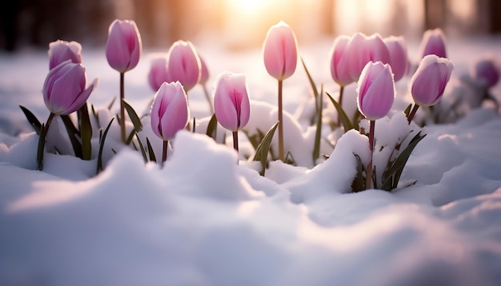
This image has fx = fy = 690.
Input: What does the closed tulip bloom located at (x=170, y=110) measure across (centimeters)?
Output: 3.5 centimetres
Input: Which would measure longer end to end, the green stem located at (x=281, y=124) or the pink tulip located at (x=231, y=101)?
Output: the green stem
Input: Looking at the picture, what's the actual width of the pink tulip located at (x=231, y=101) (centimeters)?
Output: 3.2 centimetres
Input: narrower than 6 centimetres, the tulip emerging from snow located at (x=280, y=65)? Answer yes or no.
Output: yes
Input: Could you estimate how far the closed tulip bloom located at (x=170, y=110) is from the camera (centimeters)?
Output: 63.6 centimetres
